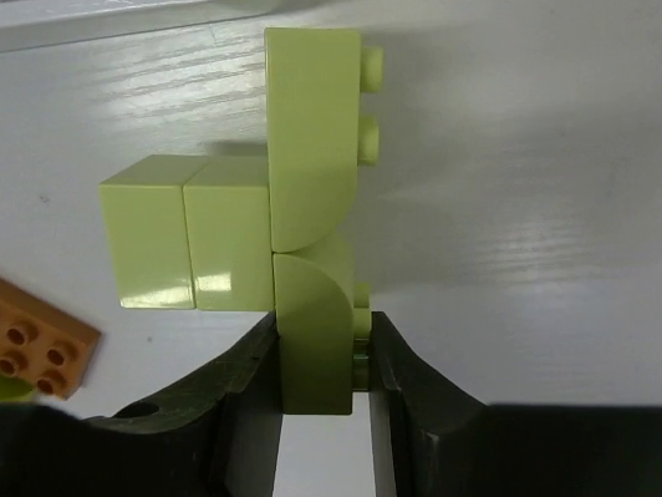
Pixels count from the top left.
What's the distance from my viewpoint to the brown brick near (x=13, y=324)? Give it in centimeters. Along the camera's viewing axis, the brown brick near (x=13, y=324) is 18.1 cm out.
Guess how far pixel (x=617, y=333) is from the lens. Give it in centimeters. In camera coordinates, pixel (x=617, y=333) has a depth of 16.1 cm.
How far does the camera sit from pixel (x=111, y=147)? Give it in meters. From the viewpoint of this photo, pixel (x=111, y=147) is 0.162 m away.
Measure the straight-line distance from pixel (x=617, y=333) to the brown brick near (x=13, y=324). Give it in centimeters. The estimated distance from the brown brick near (x=13, y=324) to pixel (x=617, y=333) is 21.5 cm.
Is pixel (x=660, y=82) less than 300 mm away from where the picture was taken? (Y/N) Y.
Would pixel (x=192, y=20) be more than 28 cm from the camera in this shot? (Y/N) N.
